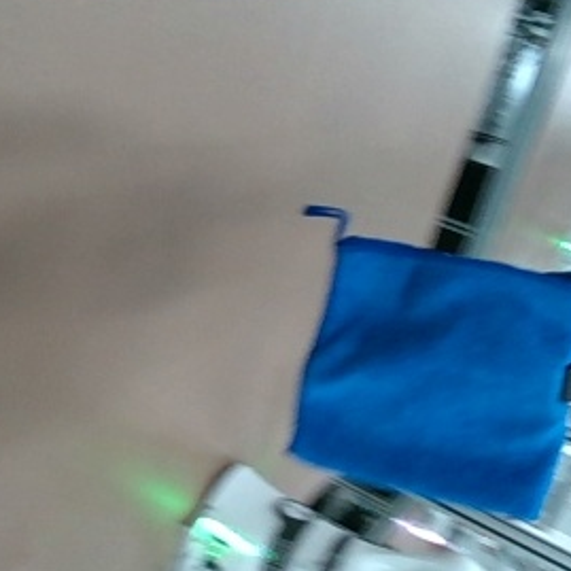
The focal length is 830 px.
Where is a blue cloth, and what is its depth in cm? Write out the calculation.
Position in the image: (442, 353)
Edge pixels: (413, 494), (471, 259)
Size in the image = sqrt((471 - 413)**2 + (494 - 259)**2) = 242 px
True size ~ 16.2 cm
Depth = focal length * true size / size in the image = 830 * 16.2 / 242 = 55.6 cm
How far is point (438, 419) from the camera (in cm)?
54.6
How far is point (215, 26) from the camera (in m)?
0.737
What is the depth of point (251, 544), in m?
1.158
